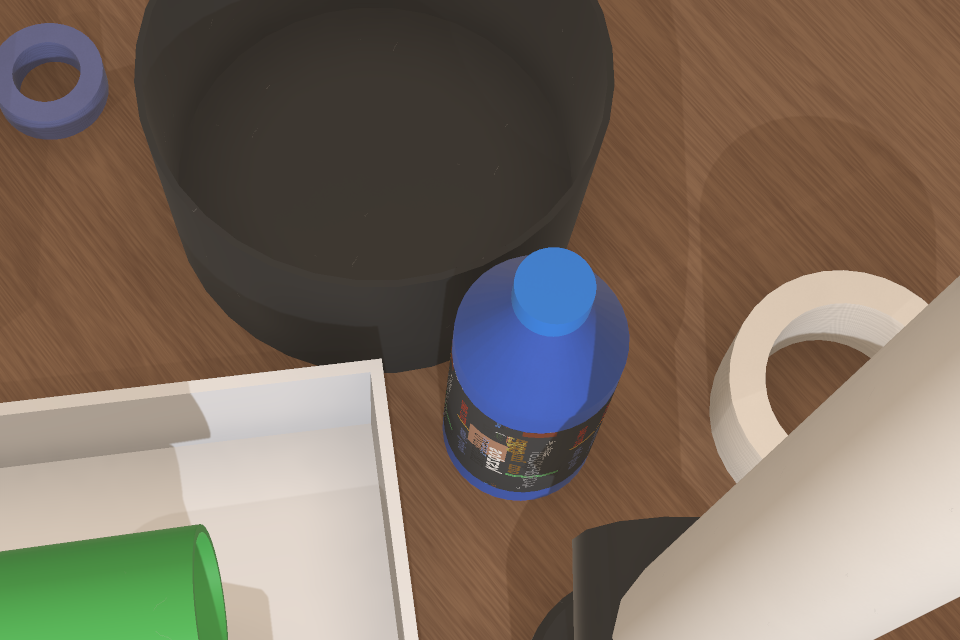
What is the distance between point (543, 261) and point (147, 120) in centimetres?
18.7

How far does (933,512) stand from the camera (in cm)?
35.1

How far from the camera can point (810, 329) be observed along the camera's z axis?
79.1cm

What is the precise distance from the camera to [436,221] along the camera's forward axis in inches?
32.00

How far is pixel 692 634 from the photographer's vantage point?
0.513 metres

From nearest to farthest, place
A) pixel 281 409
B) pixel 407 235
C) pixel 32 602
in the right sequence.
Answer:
1. pixel 32 602
2. pixel 281 409
3. pixel 407 235

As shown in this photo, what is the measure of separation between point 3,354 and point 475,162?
23.8cm

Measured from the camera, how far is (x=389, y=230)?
2.656ft

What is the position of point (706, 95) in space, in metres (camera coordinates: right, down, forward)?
(0.112, -0.111, 0.849)

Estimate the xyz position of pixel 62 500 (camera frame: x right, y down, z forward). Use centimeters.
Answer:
(-18.4, 8.0, 75.6)

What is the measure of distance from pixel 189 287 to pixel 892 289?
321 millimetres

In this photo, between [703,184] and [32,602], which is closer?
[32,602]

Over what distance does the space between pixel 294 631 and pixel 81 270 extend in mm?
198

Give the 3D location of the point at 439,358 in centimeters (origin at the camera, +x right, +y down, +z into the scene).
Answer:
(-1.9, 1.8, 78.3)

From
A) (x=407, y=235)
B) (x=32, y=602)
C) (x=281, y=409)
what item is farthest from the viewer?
(x=407, y=235)

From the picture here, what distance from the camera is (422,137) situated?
82.8 centimetres

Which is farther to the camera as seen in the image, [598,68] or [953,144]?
[953,144]

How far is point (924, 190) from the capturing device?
838 mm

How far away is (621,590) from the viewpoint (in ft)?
1.975

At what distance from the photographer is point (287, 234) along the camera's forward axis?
0.806 m

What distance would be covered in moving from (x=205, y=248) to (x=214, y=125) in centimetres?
12.2

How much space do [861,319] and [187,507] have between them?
0.314 m

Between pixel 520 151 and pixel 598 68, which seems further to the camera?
pixel 520 151
